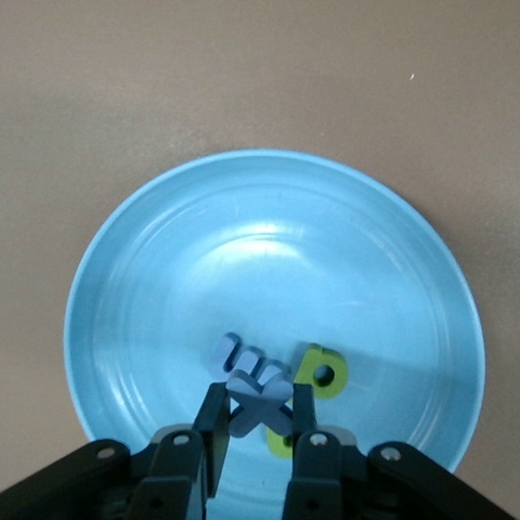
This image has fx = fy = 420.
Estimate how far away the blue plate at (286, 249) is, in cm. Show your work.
True span ≈ 18.7 cm
Opposite edges: (70, 292), (477, 316)
Span in the image = sqrt((477 - 70)^2 + (316 - 292)^2) = 408 px
Distance from the camera = focal length * true span / span in the image = 420 * 18.7 / 408 = 19.2 cm
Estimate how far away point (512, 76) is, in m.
0.19
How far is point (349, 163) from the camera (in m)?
0.20
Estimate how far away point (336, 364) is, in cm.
20.5
